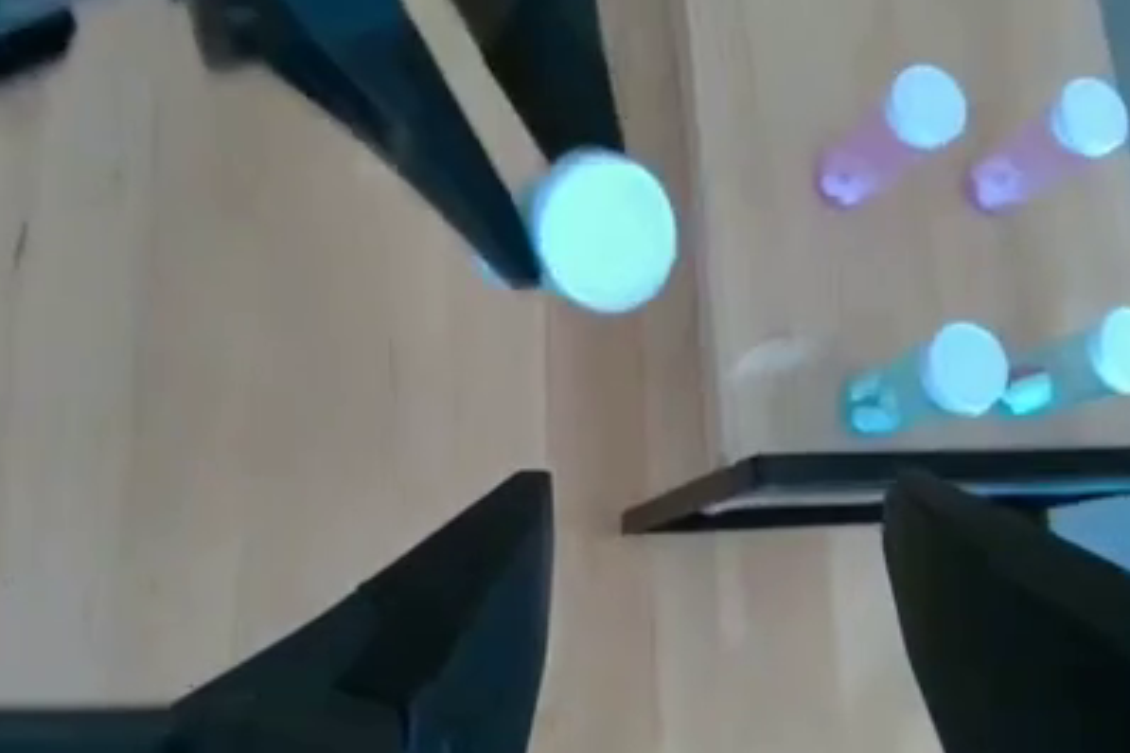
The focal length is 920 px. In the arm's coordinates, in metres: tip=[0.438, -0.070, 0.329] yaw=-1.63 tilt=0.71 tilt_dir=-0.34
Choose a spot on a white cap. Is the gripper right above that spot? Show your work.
White cap: pixel (924, 112)
Going straight down, the gripper lands at: (471, 610)
Offset right in the image: about 0.119 m
Offset up in the image: about 0.149 m
Image right, in the arm's axes = (cos(yaw), sin(yaw)) = (cos(-1.63), sin(-1.63)) = (-0.059, -0.998)
Image up, in the arm's axes = (-sin(yaw), cos(yaw)) = (0.998, -0.059)
Move = offset right * image right + offset up * image up = 0.119 * (-0.059, -0.998) + 0.149 * (0.998, -0.059) = (0.142, -0.128) m
Goal = tip + move = (0.438, -0.070) + (0.142, -0.128) = (0.580, -0.198) m
Distance to move = sqrt(0.142^2 + (-0.128)^2) = 0.191 m
Lined up (within 0.02 m)? 0.191 >= 0.02, so no
